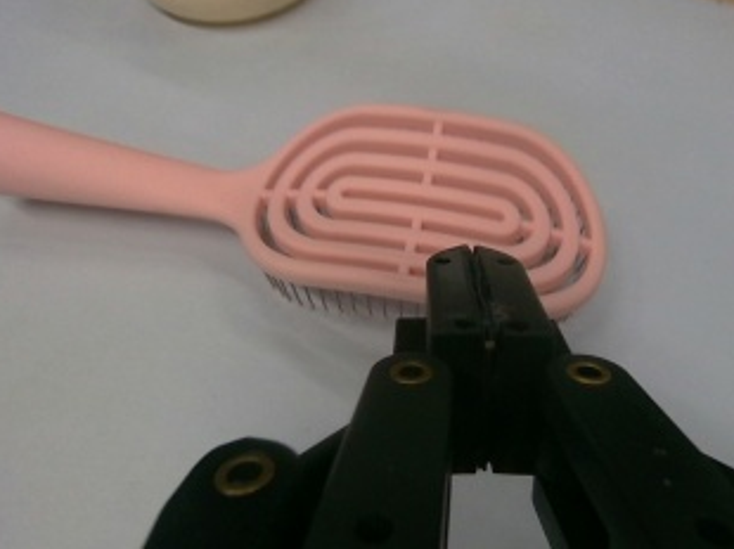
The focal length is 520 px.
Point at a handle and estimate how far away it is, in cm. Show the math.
Pixel: (10, 154)
Opposite edges: (87, 205), (95, 139)
Size in the image = √((95 - 87)² + (205 - 139)²) = 66 px
True size ≈ 2.3 cm
Distance from the camera = focal length × true size / size in the image = 520 × 2.3 / 66 = 18.1 cm
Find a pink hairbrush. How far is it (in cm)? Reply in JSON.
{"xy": [398, 183], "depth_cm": 16.5}
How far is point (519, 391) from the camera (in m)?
0.078
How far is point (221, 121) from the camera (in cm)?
22.7
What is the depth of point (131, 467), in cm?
14.9
